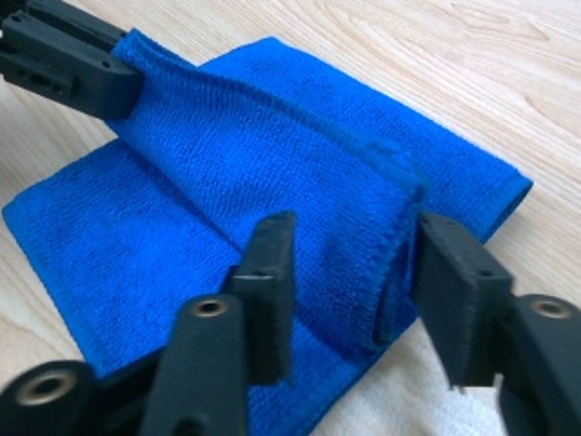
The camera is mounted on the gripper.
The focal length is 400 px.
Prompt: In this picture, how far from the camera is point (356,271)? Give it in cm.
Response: It's roughly 9.4 cm from the lens.

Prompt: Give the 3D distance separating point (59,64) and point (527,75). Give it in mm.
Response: Somewhere around 203 mm.

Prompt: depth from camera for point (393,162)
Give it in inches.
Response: It's roughly 3.9 in from the lens.

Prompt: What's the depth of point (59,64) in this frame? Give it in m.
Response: 0.133 m from the camera.

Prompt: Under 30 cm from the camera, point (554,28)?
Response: Yes

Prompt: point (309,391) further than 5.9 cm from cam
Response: Yes

